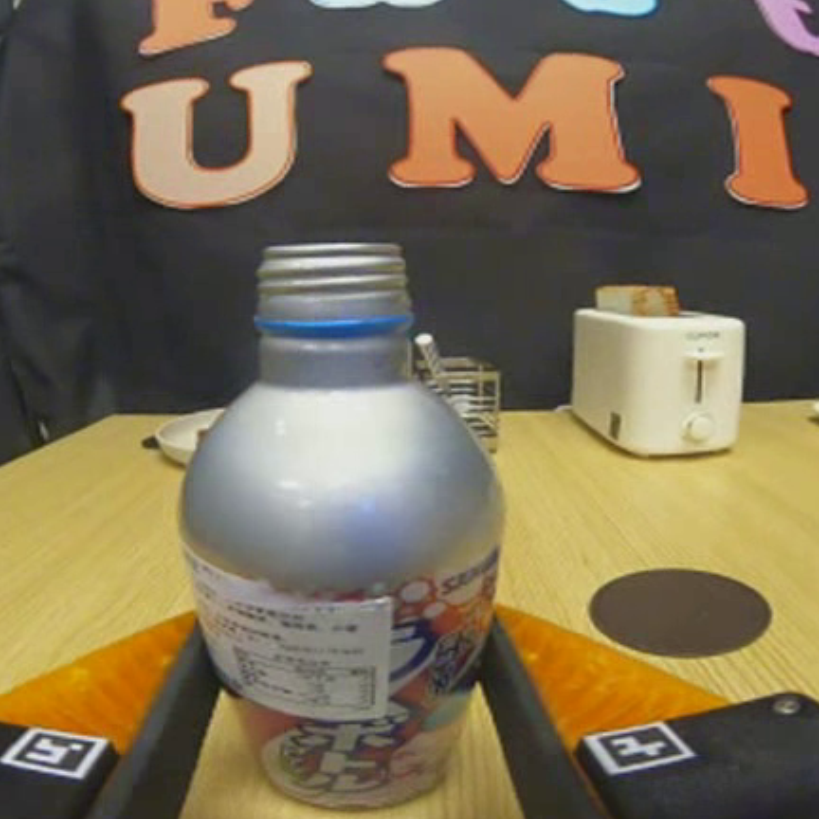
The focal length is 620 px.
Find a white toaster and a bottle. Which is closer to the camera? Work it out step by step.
White toaster: at (656, 397), depth: about 48.8 cm
Bottle: at (344, 510), depth: about 9.7 cm
Comparison: 9.7 < 48.8
Answer: bottle
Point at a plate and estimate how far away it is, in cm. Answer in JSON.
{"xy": [167, 435], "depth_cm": 60.7}
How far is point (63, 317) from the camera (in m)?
0.997
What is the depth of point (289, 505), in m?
0.099
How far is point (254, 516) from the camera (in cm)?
10.0
